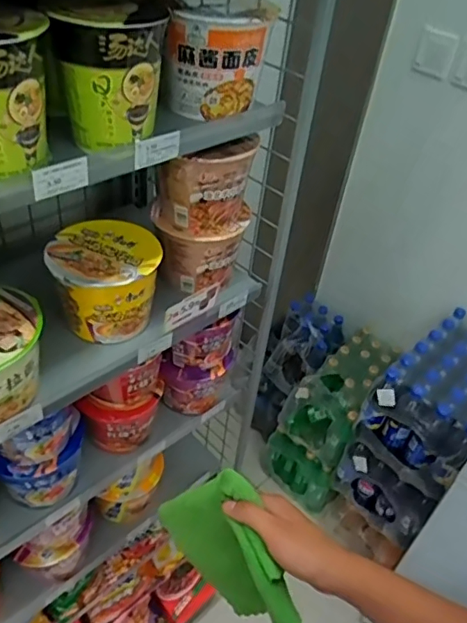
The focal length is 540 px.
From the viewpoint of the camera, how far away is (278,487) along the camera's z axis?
1785 mm

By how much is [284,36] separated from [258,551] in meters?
0.560

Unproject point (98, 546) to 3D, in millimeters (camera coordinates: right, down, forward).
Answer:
(-246, 429, 969)

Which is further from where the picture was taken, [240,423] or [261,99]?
[240,423]

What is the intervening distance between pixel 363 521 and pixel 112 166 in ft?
4.265

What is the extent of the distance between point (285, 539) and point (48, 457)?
348 millimetres

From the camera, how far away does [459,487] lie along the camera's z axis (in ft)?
3.325

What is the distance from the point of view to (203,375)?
0.861 m

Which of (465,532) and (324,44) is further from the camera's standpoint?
(465,532)

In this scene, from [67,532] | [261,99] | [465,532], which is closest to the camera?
[261,99]

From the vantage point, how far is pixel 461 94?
1.316 metres

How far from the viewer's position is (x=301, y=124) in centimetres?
66.4

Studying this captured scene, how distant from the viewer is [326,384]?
1.537m

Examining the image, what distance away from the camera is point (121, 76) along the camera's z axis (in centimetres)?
45.9

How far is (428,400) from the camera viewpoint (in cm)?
117.9

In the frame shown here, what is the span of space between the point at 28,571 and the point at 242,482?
0.546 m

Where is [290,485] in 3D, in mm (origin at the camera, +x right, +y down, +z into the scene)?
(187, 570, 1750)

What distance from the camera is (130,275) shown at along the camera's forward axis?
2.003 ft

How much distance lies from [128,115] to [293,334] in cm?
131.6

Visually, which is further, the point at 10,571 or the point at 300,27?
the point at 10,571

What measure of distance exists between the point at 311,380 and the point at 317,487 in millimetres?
367

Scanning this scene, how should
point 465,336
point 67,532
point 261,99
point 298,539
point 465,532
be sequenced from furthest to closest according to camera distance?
point 465,336
point 465,532
point 67,532
point 261,99
point 298,539

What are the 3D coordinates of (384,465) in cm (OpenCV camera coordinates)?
(37.5, 38.3, 133.3)
